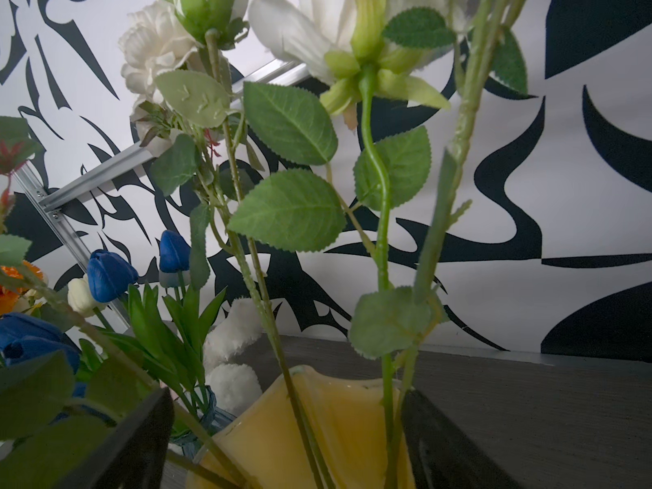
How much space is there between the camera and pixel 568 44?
0.846 ft

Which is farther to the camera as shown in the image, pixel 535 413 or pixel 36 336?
pixel 535 413

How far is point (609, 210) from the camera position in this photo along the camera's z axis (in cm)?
30.8

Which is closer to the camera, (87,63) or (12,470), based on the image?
(12,470)

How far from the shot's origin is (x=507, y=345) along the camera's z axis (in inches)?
16.53

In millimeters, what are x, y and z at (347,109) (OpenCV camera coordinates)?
(10, -64, 140)

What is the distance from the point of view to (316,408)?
0.170 m

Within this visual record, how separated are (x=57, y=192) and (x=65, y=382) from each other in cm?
73.0

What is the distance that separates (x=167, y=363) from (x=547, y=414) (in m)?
0.418

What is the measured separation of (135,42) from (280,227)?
0.178 m

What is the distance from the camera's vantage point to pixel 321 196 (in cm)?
11.4

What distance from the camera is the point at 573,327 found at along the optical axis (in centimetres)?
37.8

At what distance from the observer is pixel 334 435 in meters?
0.170

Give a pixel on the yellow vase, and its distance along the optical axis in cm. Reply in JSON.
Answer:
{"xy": [327, 423], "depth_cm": 17.0}

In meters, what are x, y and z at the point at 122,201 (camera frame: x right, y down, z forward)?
(-0.462, -0.092, 0.576)

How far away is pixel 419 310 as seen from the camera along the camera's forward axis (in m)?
0.116

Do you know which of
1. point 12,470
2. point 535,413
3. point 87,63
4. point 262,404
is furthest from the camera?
point 87,63

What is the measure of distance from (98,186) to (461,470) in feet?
2.554
